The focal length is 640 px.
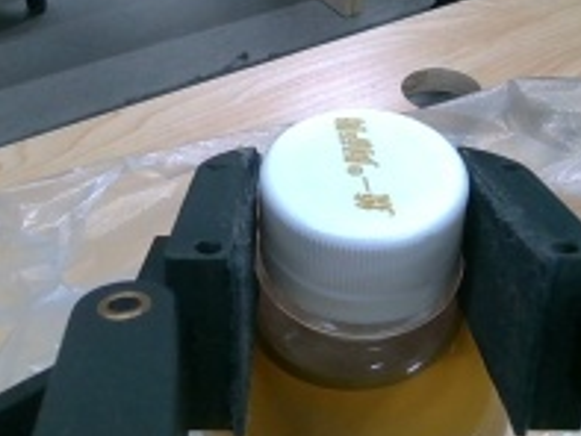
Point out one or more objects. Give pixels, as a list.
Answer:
- white cap (364, 198)

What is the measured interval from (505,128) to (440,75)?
0.178m

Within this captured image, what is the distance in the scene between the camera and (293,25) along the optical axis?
5.357 ft

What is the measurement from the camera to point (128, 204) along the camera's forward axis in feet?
0.736

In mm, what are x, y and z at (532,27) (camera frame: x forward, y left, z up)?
(442, -171, 135)

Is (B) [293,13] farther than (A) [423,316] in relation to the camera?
Yes

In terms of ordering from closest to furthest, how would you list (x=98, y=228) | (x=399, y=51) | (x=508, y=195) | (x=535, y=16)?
(x=508, y=195) < (x=98, y=228) < (x=399, y=51) < (x=535, y=16)

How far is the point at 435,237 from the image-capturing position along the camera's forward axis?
0.078m

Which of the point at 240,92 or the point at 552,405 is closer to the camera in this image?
the point at 552,405

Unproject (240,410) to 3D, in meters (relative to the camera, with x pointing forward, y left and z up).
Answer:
(0.080, 0.006, -0.023)

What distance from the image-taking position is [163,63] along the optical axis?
4.983ft

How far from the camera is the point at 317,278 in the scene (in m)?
0.079

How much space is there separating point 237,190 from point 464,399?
1.63 inches

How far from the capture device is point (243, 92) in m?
0.394

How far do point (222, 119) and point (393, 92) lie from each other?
106 millimetres

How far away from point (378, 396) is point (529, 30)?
0.419 m

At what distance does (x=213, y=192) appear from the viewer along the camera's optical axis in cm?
8.8

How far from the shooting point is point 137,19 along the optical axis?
167.2 cm
